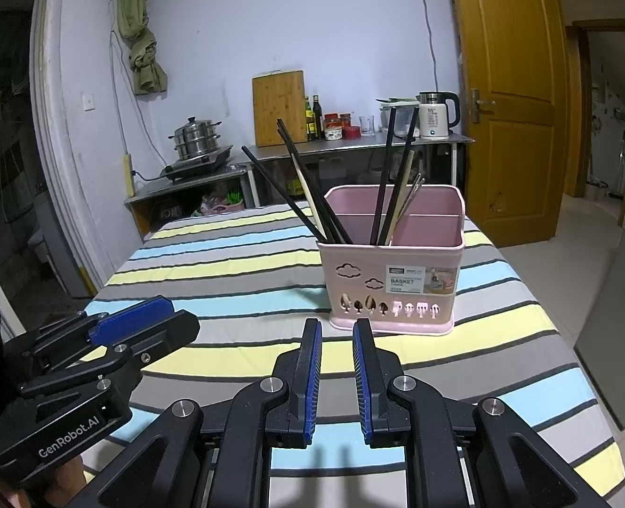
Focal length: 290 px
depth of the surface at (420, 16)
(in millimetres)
1219 millimetres
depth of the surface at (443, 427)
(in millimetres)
58 millimetres
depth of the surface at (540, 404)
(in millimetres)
179 millimetres
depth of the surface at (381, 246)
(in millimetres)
261 millimetres
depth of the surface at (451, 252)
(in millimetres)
241 millimetres
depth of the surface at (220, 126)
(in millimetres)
1621 millimetres
